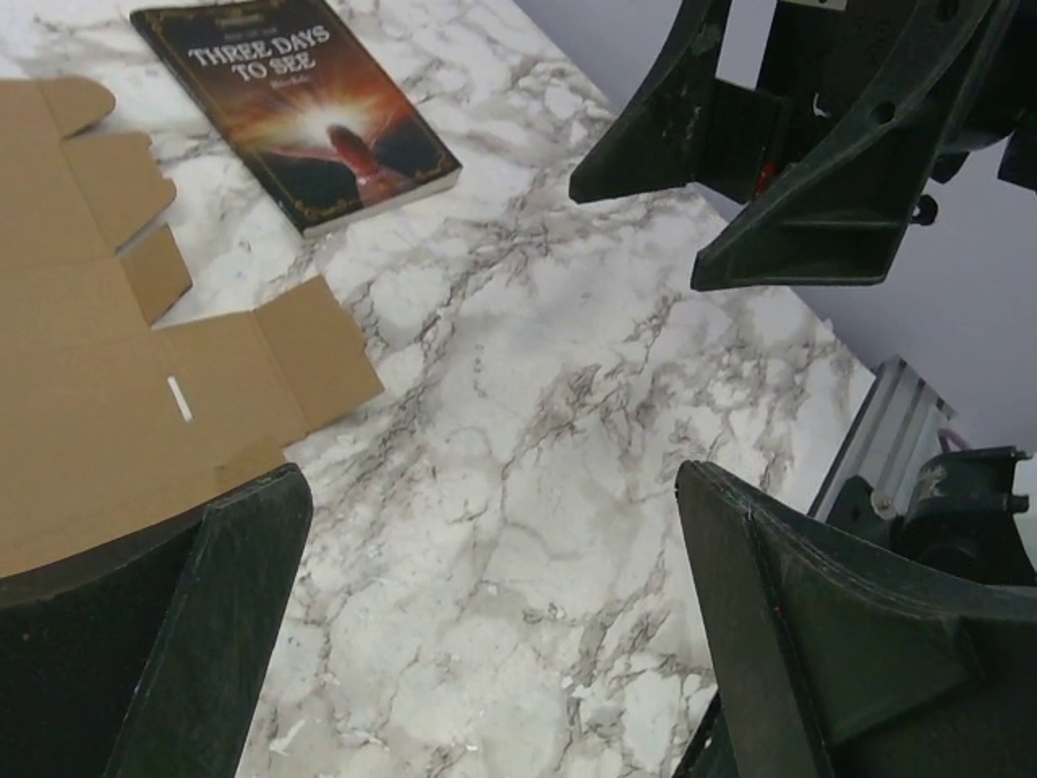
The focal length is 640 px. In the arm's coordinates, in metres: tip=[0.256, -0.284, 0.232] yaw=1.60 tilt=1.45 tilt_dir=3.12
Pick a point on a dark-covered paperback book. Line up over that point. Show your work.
Dark-covered paperback book: at (289, 88)
Spot straight below the gripper: (318, 648)
Error right in the picture: about -0.091 m
Error up in the picture: about 0.383 m
Picture right, in the arm's axes = (cos(yaw), sin(yaw)) = (cos(1.60), sin(1.60)) = (-0.029, 1.000)
Picture up, in the arm's axes = (-sin(yaw), cos(yaw)) = (-1.000, -0.029)
Move = error right * picture right + error up * picture up = -0.091 * (-0.029, 1.000) + 0.383 * (-1.000, -0.029) = (-0.380, -0.102) m
Goal = tip + move = (0.256, -0.284) + (-0.380, -0.102) = (-0.124, -0.386) m
Distance to move = sqrt((-0.380)^2 + (-0.102)^2) = 0.393 m
Already lined up (within 0.02 m)? 0.393 >= 0.02, so no
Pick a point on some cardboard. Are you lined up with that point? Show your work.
Cardboard: at (132, 422)
Spot straight below the gripper: (318, 648)
Error right in the picture: about -0.113 m
Error up in the picture: about 0.100 m
Picture right, in the arm's axes = (cos(yaw), sin(yaw)) = (cos(1.60), sin(1.60)) = (-0.029, 1.000)
Picture up, in the arm's axes = (-sin(yaw), cos(yaw)) = (-1.000, -0.029)
Move = error right * picture right + error up * picture up = -0.113 * (-0.029, 1.000) + 0.100 * (-1.000, -0.029) = (-0.097, -0.116) m
Goal = tip + move = (0.256, -0.284) + (-0.097, -0.116) = (0.159, -0.400) m
Distance to move = sqrt((-0.097)^2 + (-0.116)^2) = 0.151 m
Lined up (within 0.02 m)? 0.151 >= 0.02, so no
